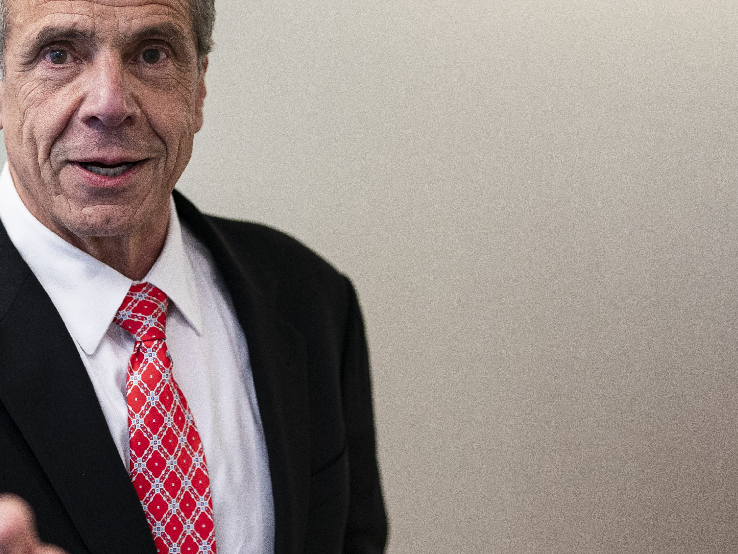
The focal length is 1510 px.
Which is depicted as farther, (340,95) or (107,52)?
(340,95)

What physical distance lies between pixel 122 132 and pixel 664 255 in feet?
3.79

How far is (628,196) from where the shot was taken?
2456mm

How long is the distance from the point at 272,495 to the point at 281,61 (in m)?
1.26

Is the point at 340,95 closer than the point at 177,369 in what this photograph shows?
No

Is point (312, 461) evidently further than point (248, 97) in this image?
No

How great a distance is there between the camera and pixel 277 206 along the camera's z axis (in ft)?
8.96

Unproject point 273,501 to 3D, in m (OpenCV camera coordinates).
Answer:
(-0.10, 0.25, 1.65)

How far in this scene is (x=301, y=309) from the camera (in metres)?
1.83

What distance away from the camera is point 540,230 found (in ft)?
8.31

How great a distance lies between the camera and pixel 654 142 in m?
2.43

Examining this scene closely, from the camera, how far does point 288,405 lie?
5.60 ft

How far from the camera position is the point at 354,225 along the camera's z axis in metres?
2.69

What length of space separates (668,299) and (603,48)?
42 cm

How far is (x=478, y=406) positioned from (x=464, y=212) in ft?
1.09

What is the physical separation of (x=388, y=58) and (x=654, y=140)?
507 millimetres

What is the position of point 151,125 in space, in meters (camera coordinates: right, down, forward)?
(-0.23, -0.16, 1.56)

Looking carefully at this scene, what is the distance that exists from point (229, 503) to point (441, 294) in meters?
1.06

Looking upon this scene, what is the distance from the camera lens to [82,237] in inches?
63.7

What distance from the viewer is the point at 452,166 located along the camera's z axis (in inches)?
103

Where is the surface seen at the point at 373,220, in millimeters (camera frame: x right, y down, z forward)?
(7, -99, 2679)
